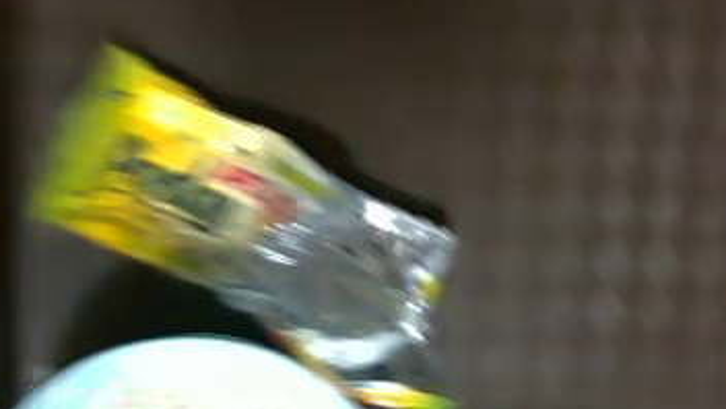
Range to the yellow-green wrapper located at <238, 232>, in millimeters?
207 millimeters

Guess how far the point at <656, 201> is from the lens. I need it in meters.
0.233 meters

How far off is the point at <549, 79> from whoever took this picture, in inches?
8.9 inches

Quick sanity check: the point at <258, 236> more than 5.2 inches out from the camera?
Yes

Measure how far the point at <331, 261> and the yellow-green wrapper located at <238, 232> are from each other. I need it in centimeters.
3.0 centimeters

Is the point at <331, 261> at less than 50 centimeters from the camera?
Yes

